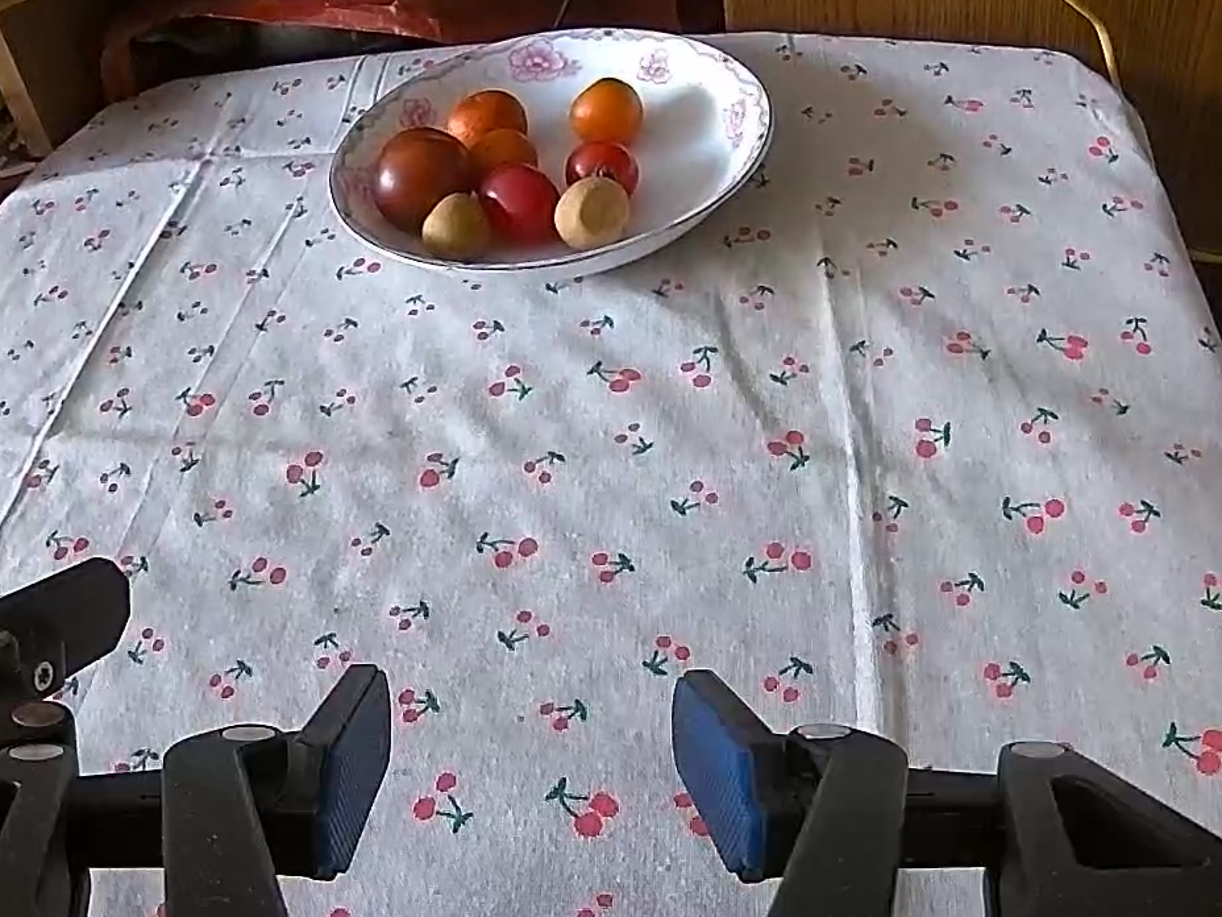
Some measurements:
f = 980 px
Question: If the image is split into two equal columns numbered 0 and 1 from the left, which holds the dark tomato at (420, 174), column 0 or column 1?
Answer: column 0

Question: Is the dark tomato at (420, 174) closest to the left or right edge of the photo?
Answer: left

